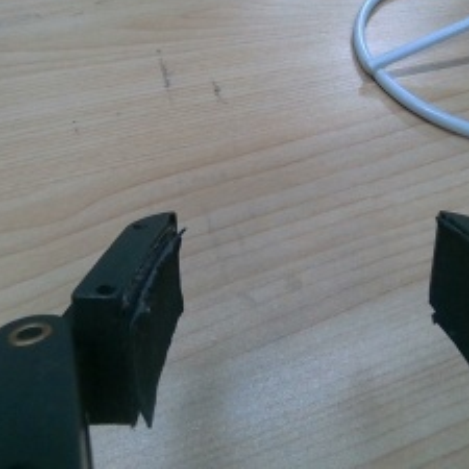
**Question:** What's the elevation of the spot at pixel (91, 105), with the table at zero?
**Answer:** 0.000 metres

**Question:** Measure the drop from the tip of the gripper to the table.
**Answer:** 0.038 metres

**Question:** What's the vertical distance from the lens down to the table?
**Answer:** 0.137 metres

